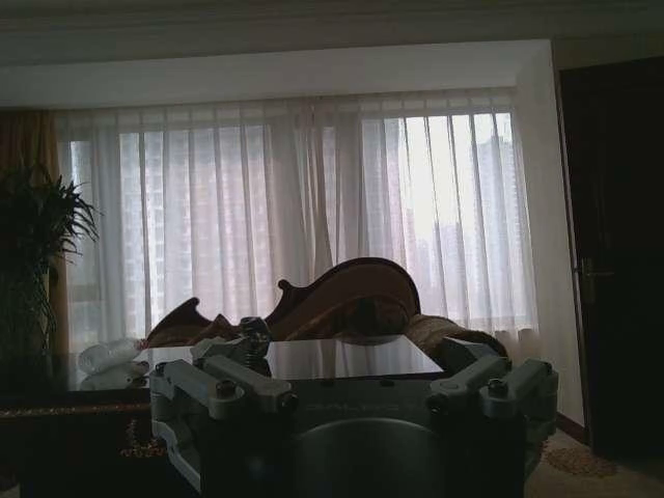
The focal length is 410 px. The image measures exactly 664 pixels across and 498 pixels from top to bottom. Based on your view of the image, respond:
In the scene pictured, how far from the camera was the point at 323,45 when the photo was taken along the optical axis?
215.9 cm

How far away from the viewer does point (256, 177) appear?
3025mm

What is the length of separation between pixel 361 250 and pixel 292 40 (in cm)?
148.6

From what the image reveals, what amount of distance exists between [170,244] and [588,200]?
267.2cm

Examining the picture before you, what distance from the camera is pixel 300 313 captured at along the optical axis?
236.0 cm

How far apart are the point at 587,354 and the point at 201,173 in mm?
2699

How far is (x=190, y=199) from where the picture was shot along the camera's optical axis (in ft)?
9.879

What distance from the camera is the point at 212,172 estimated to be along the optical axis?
3025 millimetres

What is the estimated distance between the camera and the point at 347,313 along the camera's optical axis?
2.138 m

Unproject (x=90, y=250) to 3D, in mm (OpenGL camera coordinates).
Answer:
(-1767, 7, -2990)

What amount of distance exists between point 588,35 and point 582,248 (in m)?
1.174

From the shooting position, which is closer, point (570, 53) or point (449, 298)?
point (570, 53)

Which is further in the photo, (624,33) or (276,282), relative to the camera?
(276,282)

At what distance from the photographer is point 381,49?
2196 millimetres

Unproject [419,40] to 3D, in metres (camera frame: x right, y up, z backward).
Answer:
(0.494, 1.133, -2.156)

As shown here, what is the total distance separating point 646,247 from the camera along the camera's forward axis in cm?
195.8

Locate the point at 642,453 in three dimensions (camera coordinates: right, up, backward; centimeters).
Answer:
(152.2, -98.0, -193.5)

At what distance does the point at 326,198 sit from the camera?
3.040m

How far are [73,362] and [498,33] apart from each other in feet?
7.973

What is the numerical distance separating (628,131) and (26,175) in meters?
3.177

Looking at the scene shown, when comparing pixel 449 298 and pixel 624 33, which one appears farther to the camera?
pixel 449 298
